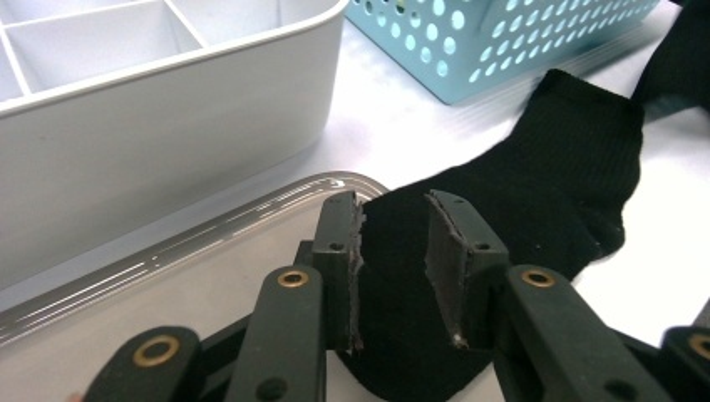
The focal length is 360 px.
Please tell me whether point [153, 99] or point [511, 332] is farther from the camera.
Point [153, 99]
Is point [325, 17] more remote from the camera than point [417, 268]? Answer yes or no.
No
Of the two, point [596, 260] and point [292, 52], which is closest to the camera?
Point [292, 52]
